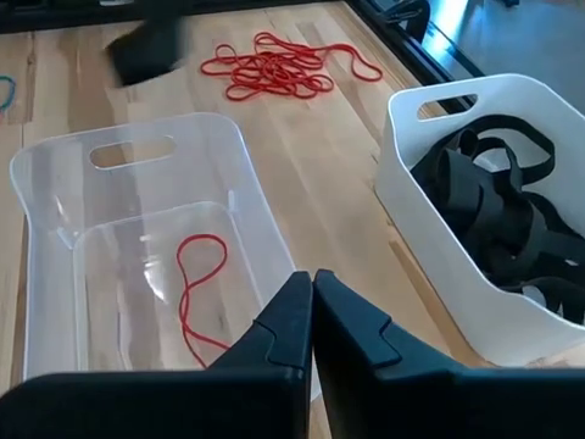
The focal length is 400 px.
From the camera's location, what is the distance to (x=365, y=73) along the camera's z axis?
0.456 metres

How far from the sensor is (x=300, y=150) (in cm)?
36.8

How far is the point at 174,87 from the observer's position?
41.3 cm

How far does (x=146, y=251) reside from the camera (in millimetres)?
287

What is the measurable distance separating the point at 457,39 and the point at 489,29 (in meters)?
0.285

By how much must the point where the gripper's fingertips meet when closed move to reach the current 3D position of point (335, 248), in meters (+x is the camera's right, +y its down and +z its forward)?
(0.026, 0.003, 0.194)

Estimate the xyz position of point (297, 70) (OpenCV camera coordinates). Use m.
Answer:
(0.006, -0.169, 0.447)

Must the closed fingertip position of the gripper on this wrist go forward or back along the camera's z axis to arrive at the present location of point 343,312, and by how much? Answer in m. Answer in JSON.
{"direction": "back", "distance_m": 0.032}

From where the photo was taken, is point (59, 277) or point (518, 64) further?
point (518, 64)

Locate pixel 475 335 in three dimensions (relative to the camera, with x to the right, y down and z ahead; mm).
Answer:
(116, 74, 253)

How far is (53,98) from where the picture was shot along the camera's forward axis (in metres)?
0.388

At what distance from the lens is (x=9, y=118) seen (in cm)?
36.4

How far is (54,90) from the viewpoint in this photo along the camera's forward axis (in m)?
0.395

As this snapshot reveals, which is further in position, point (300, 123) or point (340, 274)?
point (300, 123)

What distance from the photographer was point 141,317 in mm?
255

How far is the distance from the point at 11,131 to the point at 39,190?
0.164m

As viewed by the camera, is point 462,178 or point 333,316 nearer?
point 333,316

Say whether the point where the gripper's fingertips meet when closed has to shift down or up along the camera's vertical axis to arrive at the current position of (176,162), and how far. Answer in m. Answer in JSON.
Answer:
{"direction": "up", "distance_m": 0.060}

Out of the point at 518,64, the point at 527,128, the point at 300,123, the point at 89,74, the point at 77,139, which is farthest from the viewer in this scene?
the point at 518,64

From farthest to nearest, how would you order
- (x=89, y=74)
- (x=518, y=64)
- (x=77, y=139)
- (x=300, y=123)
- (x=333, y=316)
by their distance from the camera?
1. (x=518, y=64)
2. (x=89, y=74)
3. (x=300, y=123)
4. (x=77, y=139)
5. (x=333, y=316)

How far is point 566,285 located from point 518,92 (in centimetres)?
16.7

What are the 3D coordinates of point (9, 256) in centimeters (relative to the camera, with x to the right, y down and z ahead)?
(-20.4, 2.7, 27.4)

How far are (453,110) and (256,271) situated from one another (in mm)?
259

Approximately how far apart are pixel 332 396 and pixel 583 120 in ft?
1.017

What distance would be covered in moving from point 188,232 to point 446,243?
0.602 ft

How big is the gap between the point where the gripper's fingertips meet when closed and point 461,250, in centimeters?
16.2

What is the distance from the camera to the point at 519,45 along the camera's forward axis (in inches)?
94.74
